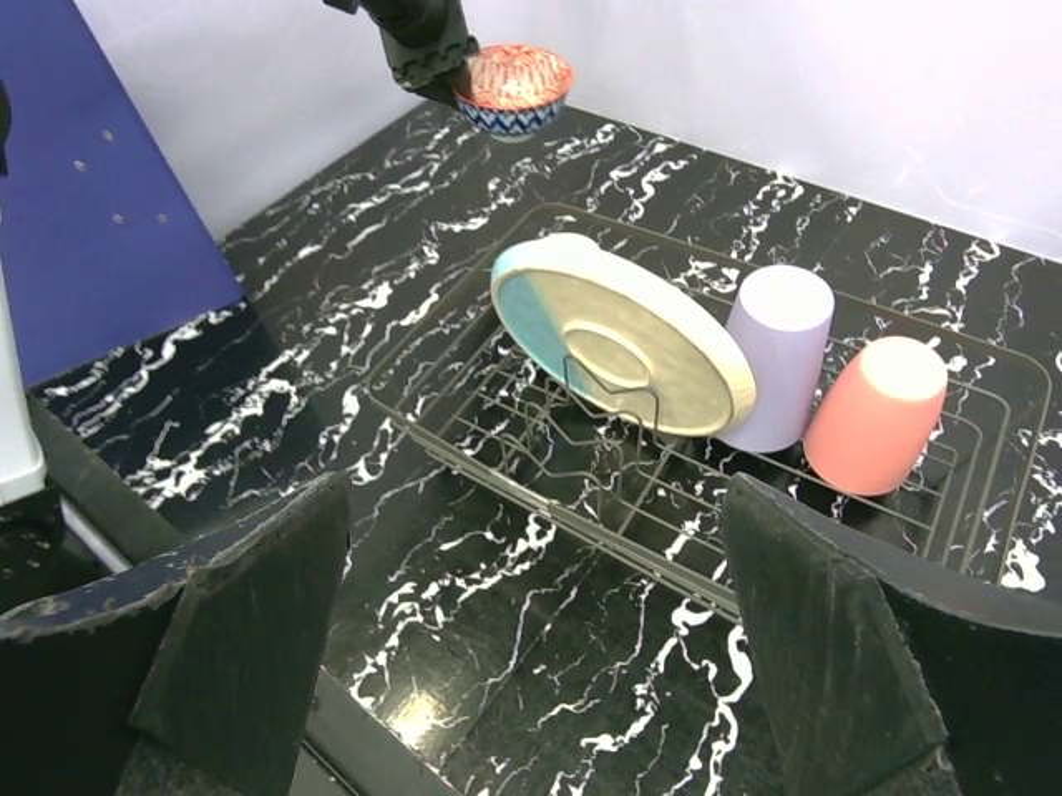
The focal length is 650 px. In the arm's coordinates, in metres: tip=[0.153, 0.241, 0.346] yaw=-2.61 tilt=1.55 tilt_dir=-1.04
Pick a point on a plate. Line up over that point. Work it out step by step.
Plate: pixel (606, 327)
Spot straight below the gripper: (594, 763)
Offset right in the image ≈ 0.028 m
Offset up in the image ≈ 0.232 m
Image right, in the arm's axes = (cos(yaw), sin(yaw)) = (cos(-2.61), sin(-2.61)) = (-0.862, -0.507)
Image up, in the arm's axes = (-sin(yaw), cos(yaw)) = (0.507, -0.862)
Move = offset right · image right + offset up · image up = 0.028 · (-0.862, -0.507) + 0.232 · (0.507, -0.862) = (0.093, -0.214) m
Target = tip + move = (0.153, 0.241) + (0.093, -0.214) = (0.246, 0.027) m
Length of the move = √(0.093² + (-0.214)²) = 0.233 m
Lined up to begin with (within 0.02 m)? 0.233 ≥ 0.02, so no
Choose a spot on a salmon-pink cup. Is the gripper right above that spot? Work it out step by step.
Salmon-pink cup: pixel (872, 427)
Spot straight below the gripper: (594, 763)
Offset right in the image ≈ 0.197 m
Offset up in the image ≈ 0.174 m
Image right, in the arm's axes = (cos(yaw), sin(yaw)) = (cos(-2.61), sin(-2.61)) = (-0.862, -0.507)
Image up, in the arm's axes = (-sin(yaw), cos(yaw)) = (0.507, -0.862)
Move = offset right · image right + offset up · image up = 0.197 · (-0.862, -0.507) + 0.174 · (0.507, -0.862) = (-0.082, -0.250) m
Target = tip + move = (0.153, 0.241) + (-0.082, -0.250) = (0.071, -0.009) m
Length of the move = √((-0.082)² + (-0.250)²) = 0.263 m
Lined up (within 0.02 m)? 0.263 ≥ 0.02, so no
